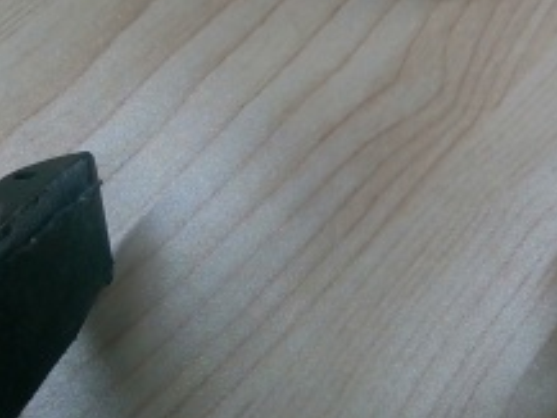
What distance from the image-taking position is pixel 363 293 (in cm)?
10.1

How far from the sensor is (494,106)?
10.9 centimetres

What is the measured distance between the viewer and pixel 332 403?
3.77 inches

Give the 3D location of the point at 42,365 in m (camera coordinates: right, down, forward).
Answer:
(-0.030, 0.020, 0.075)

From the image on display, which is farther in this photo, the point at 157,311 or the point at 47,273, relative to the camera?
the point at 157,311

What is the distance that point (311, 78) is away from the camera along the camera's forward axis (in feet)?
0.38

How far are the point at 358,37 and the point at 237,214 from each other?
4.7cm

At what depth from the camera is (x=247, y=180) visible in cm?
11.1

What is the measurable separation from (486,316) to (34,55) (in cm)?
11.0

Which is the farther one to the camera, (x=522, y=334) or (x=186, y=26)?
(x=186, y=26)

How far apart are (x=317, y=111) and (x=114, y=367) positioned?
0.06 metres

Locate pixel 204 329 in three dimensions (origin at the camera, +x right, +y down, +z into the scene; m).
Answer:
(-0.013, 0.022, 0.103)

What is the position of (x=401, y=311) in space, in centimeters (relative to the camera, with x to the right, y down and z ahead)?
(2.2, 1.8, 9.9)

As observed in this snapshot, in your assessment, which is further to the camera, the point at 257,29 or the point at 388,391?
the point at 257,29

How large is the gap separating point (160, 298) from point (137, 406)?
0.061ft

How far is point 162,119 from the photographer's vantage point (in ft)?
0.39

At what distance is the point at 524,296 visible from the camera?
0.10 meters

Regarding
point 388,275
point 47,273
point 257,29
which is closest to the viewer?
point 47,273

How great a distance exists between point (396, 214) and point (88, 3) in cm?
8.6

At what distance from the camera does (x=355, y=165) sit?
0.11m

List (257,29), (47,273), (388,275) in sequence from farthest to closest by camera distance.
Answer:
(257,29)
(388,275)
(47,273)

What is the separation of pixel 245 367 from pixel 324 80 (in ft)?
0.20

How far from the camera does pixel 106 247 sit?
0.09 meters
